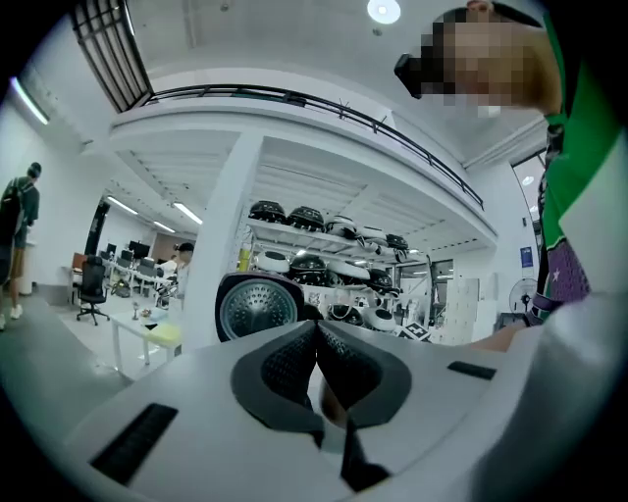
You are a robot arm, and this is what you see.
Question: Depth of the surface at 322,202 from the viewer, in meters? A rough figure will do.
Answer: 2.7 m

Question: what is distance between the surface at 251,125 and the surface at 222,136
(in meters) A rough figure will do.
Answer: 0.3 m

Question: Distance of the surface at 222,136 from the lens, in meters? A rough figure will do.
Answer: 1.1 m

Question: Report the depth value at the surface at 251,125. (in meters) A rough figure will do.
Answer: 1.1 m

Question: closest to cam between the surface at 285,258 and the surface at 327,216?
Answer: The surface at 285,258

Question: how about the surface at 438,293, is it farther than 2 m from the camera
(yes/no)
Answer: Yes

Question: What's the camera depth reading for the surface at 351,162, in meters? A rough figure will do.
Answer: 1.4 m

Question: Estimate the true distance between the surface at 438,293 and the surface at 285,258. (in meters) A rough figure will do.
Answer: 5.5 m

